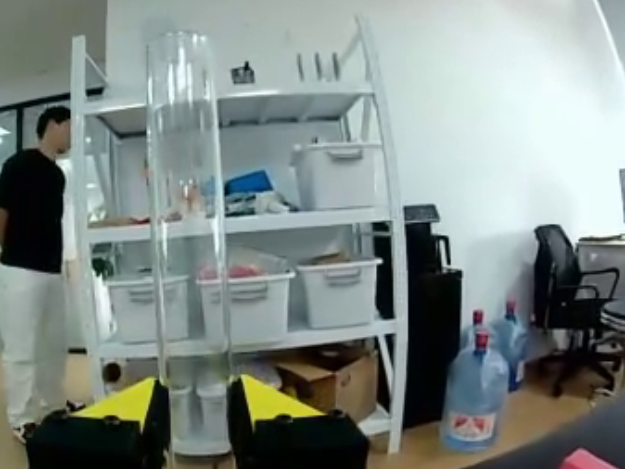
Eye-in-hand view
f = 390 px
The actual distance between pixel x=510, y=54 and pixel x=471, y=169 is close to 0.87 metres.
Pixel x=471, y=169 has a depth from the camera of 2.01 metres.
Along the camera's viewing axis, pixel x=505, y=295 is 2.06 metres out.
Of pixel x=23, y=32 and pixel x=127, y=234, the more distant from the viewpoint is pixel x=23, y=32.
